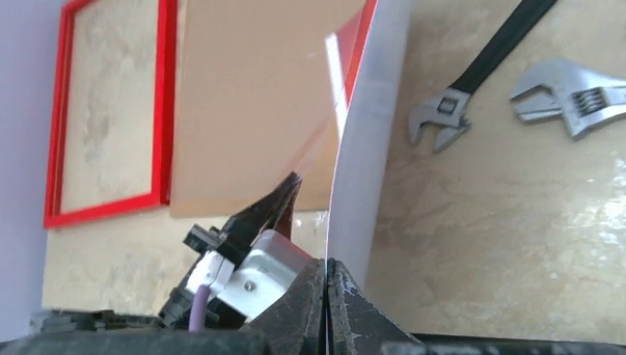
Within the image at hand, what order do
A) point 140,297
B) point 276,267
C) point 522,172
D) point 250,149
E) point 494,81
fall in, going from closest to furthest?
point 276,267, point 522,172, point 494,81, point 250,149, point 140,297

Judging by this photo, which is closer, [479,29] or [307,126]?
[479,29]

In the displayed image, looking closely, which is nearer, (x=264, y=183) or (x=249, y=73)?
(x=264, y=183)

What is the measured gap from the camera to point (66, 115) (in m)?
0.854

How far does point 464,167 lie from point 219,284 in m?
0.240

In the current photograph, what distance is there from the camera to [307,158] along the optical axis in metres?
0.494

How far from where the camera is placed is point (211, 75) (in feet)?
2.004

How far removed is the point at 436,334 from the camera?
381mm

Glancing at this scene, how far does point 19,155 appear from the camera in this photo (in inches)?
32.65

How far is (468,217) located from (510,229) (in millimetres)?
36

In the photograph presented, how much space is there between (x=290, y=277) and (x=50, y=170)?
739 mm

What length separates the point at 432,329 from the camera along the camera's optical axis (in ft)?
1.260

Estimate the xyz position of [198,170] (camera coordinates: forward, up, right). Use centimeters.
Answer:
(59.6, 0.8, -14.8)

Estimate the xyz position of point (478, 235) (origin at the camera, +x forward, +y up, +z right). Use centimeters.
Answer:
(37.3, -4.9, 13.9)

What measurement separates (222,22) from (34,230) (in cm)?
53.8

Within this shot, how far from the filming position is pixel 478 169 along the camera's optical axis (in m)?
0.381

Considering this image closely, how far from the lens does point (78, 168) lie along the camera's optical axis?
800mm

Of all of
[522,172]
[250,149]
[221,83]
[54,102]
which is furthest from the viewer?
[54,102]

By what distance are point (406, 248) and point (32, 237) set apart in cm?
72.8

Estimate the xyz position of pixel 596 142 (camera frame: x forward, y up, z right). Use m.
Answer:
(0.330, 0.026, 0.214)

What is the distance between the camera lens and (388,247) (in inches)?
16.56

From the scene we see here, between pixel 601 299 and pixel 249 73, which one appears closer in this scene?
pixel 601 299

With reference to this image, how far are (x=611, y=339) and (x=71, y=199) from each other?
0.806 meters
